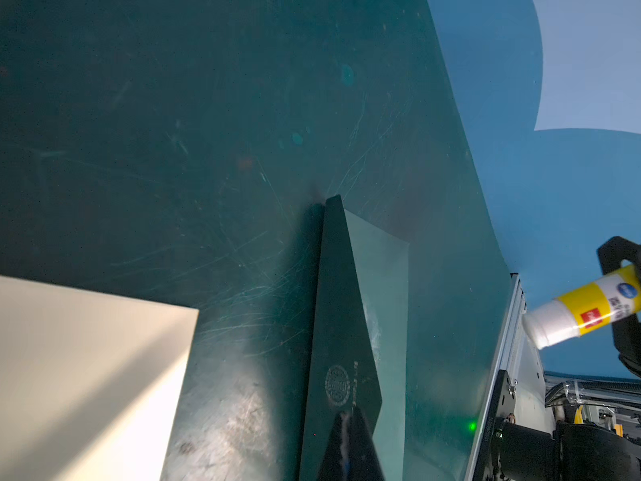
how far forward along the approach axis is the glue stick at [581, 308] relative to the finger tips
about 71 millimetres

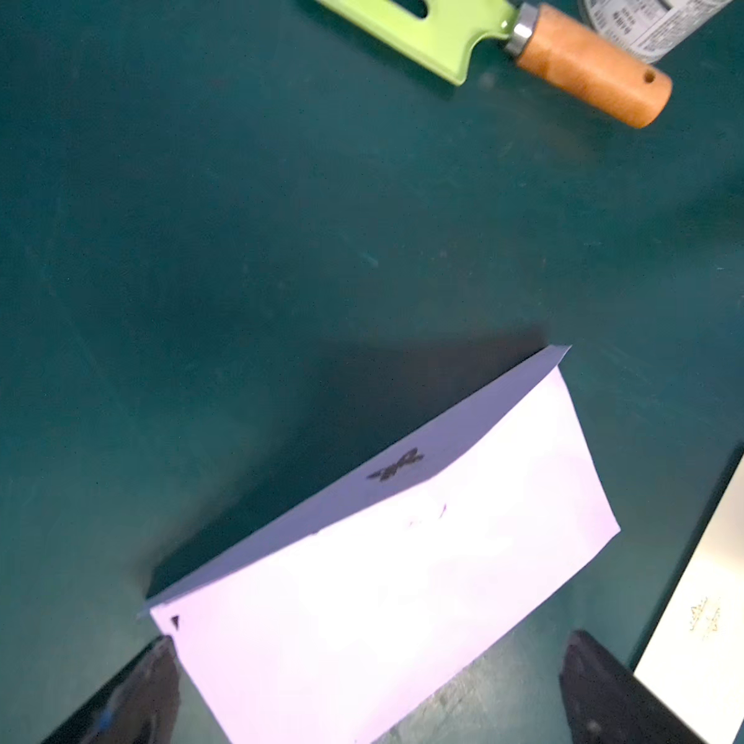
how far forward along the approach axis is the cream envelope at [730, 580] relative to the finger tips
about 130 millimetres

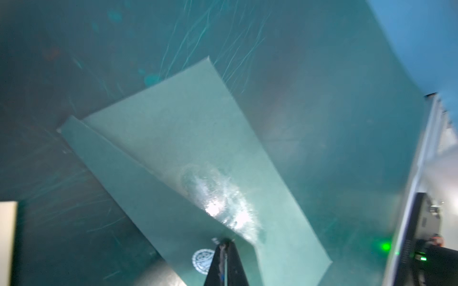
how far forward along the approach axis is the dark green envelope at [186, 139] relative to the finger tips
about 48 millimetres

